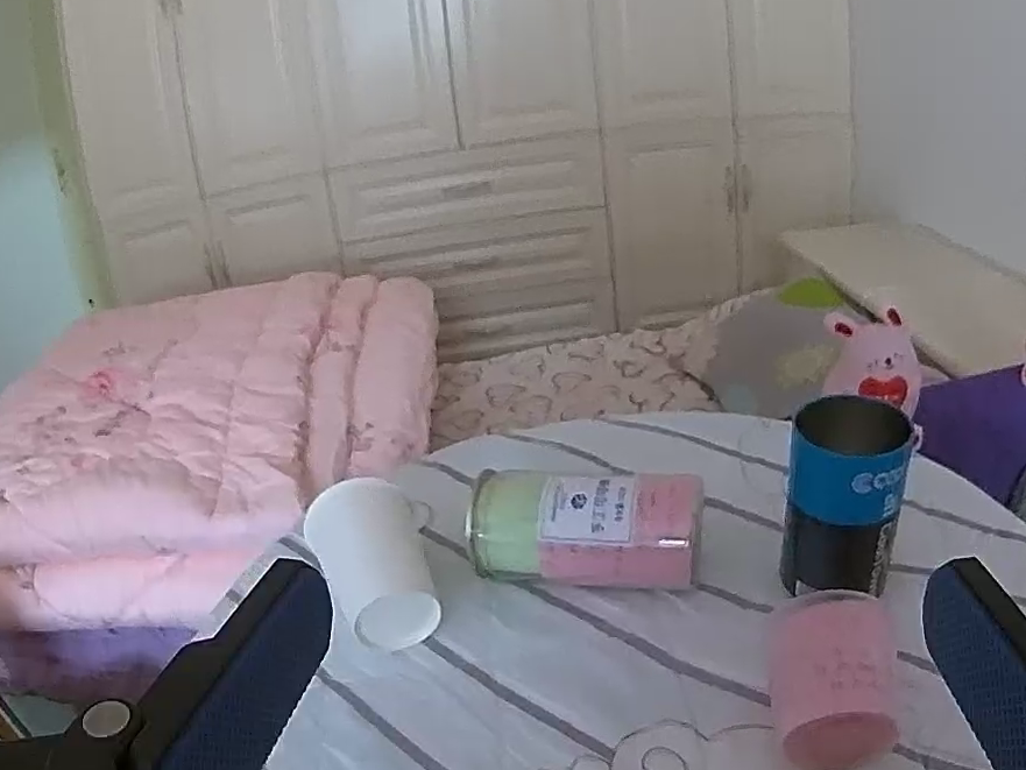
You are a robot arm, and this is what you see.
To shift a digital zoom from framing the white paper cup at (362, 539) to framing the pink-labelled jar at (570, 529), which horizontal direction must the view pan in the image, right or left? Answer: Right
If this photo were rotated 180 degrees, which would then sit nearer the top edge, the pink cup at (835, 645) or the pink-labelled jar? Answer: The pink cup
Picture a shutter sliding down over the image from the top. Which gets covered first: the pink-labelled jar or the pink cup at (835, 645)? Answer: The pink-labelled jar
